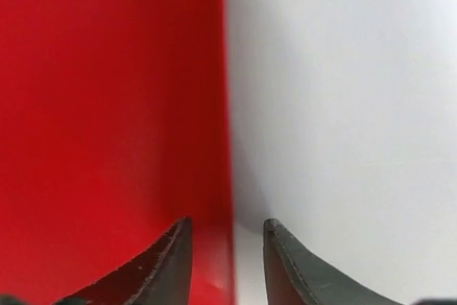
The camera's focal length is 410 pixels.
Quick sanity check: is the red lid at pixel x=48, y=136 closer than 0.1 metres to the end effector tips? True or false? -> True.
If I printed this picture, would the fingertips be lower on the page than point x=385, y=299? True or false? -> False.
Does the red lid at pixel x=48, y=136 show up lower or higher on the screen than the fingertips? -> Higher.
